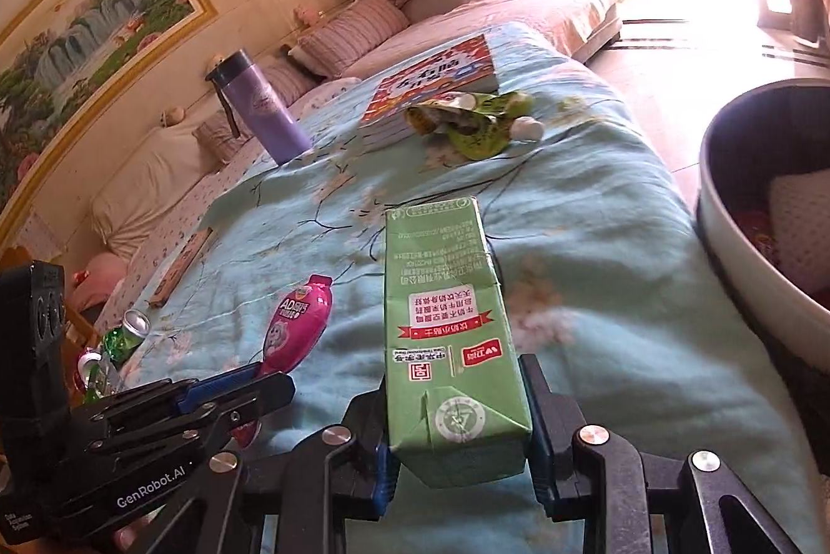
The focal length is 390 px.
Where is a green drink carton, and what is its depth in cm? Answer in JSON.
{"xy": [457, 406], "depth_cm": 8.1}
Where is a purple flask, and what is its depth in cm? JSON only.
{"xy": [238, 80], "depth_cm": 43.4}
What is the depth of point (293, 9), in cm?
207.5
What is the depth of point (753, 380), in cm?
9.7
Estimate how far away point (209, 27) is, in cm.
172.1
